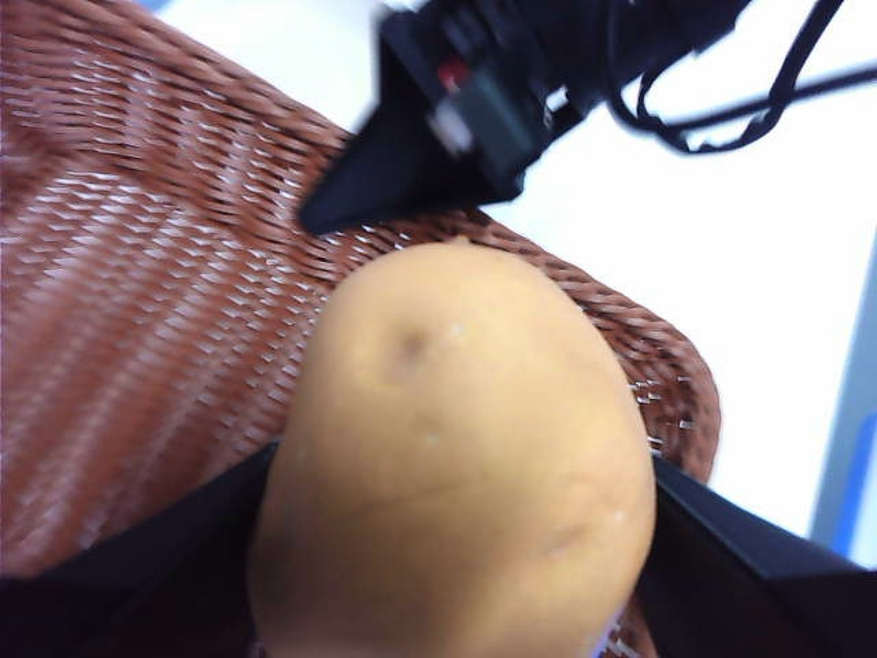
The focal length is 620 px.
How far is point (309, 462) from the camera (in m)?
0.082
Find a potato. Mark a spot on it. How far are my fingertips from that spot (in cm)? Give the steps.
Where the fingertips would meet: at (448, 455), depth ≈ 13.3 cm
Potato: at (458, 506), depth ≈ 7.4 cm
Forward = object depth − fingertip depth = 7.4 − 13.3 = -5.9 cm
Right of the fingertips ≈ 0.1 cm
Down from the fingertips ≈ -0.6 cm
Straight-line distance = √(forward² + right² + down²) = √((-5.9)² + 0.1² + (-0.6)²) = 5.9 cm
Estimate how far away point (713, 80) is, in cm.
50.2
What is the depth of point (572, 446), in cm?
7.8
